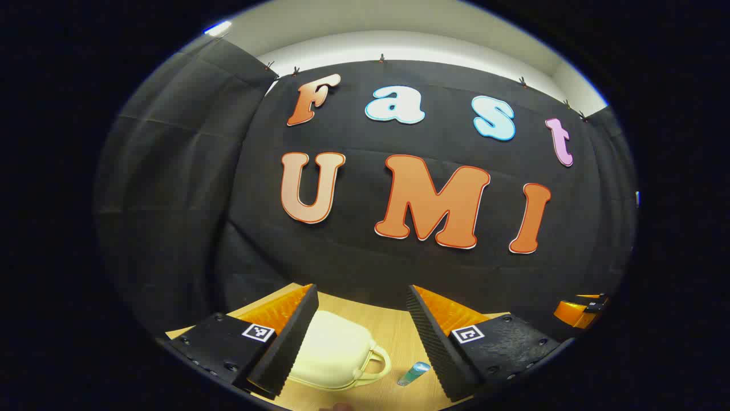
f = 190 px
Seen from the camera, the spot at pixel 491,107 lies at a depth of 46.5 centimeters.
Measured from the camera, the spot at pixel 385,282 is 68.3 centimeters away.
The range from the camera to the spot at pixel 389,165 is 60.6 centimeters.
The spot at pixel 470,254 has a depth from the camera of 57.2 centimeters.
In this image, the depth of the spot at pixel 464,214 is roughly 55.5 centimeters.
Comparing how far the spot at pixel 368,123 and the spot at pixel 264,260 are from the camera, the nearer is the spot at pixel 368,123.
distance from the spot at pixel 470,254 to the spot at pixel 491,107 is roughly 64.9 centimeters
